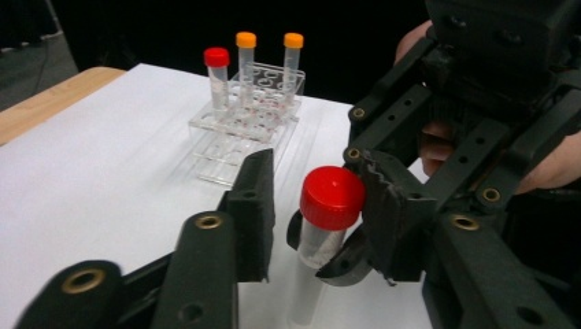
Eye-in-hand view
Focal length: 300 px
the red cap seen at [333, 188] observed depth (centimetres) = 9.7
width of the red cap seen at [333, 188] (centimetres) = 2.0
